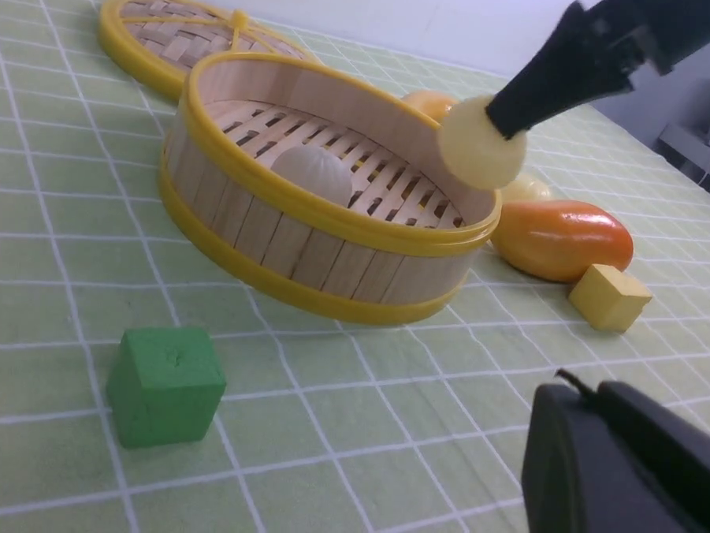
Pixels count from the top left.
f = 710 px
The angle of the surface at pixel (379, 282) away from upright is 1 deg.
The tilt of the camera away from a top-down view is 60 deg.
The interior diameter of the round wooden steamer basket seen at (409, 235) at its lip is 21.0 cm.
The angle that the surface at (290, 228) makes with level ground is 86 deg.
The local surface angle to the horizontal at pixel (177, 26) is 10 deg.
